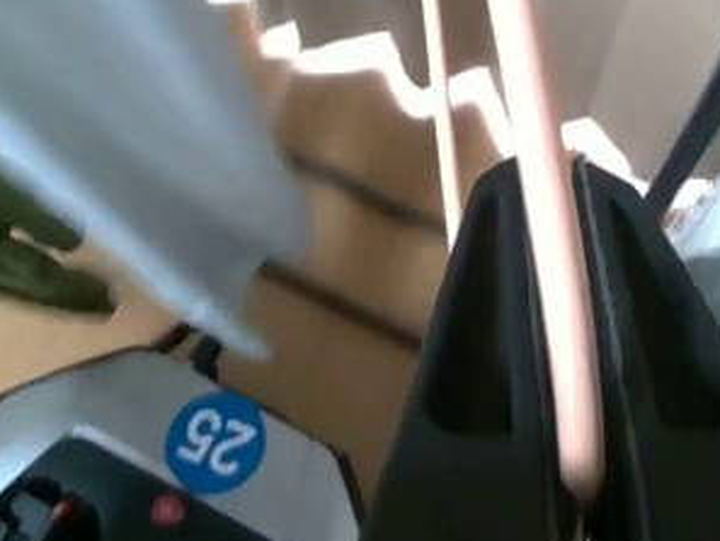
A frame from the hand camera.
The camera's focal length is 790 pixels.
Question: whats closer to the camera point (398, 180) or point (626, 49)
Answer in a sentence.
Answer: Of point (398, 180) and point (626, 49), the lower depth value goes to point (626, 49).

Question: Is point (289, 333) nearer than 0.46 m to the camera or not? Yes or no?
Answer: No

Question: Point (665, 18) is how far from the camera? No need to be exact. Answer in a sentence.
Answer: Seen from the camera, point (665, 18) lies at a depth of 0.67 m.

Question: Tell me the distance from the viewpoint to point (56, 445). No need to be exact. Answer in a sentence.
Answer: The distance between the camera and point (56, 445) comes out to 0.95 m.

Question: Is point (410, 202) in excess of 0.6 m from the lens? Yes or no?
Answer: Yes

